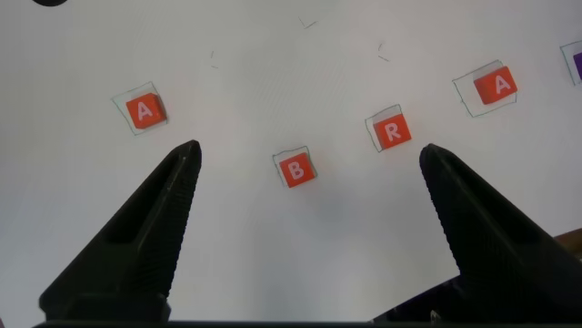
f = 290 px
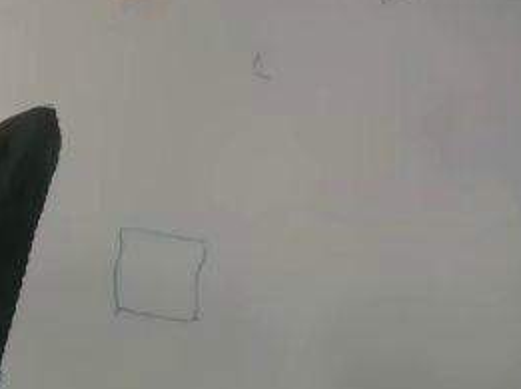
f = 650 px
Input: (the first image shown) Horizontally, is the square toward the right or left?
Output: right
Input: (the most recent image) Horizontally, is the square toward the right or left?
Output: left
